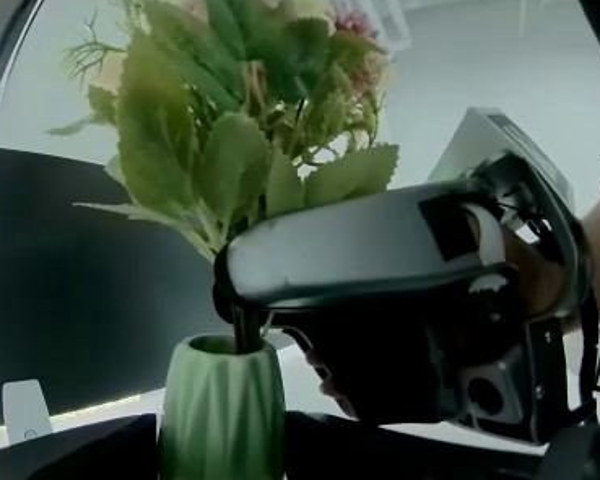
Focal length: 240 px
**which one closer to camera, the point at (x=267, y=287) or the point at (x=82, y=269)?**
point at (x=267, y=287)

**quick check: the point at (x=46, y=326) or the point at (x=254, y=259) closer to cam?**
point at (x=254, y=259)

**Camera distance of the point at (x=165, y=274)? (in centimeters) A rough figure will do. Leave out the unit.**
22

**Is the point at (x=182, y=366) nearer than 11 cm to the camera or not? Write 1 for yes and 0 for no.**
1

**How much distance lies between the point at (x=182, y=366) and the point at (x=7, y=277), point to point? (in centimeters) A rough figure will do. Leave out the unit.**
18

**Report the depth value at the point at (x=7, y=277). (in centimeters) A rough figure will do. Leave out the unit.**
10

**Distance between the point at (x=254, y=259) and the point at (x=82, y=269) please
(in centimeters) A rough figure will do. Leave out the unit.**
18

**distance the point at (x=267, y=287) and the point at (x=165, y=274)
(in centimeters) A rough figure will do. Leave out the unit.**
20

